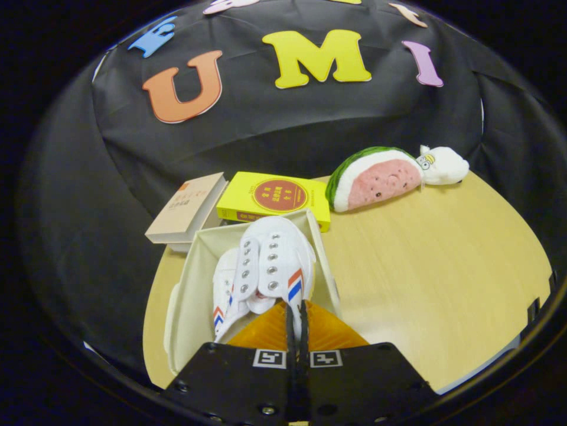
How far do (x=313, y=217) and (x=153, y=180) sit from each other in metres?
0.76

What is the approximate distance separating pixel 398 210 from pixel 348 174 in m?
0.17

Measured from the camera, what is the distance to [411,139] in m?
0.61

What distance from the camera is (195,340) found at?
17.4 cm

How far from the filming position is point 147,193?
0.70 metres

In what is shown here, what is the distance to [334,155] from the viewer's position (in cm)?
66.8

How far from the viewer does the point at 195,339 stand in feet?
0.57

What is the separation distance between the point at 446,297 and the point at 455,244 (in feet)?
0.49

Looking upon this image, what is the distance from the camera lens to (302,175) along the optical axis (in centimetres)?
71.8

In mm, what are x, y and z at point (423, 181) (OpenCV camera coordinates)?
(406, -109, 442)

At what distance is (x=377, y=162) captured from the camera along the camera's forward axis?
0.41m

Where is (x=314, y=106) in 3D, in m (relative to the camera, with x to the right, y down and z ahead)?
(0.095, -0.422, 0.550)

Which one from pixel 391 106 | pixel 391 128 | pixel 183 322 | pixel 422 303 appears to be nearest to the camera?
pixel 183 322

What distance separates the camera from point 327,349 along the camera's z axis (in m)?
0.07

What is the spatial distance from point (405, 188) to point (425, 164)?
145 millimetres

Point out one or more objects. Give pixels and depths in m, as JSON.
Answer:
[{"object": "small white plush", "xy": [442, 165], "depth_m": 0.397}, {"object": "watermelon-slice plush", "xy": [377, 177], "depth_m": 0.409}, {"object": "yellow book", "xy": [273, 198], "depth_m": 0.459}, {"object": "open cream storage box", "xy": [196, 278], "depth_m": 0.246}, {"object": "beige book", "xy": [187, 207], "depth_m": 0.459}]

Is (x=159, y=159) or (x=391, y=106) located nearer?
(x=391, y=106)
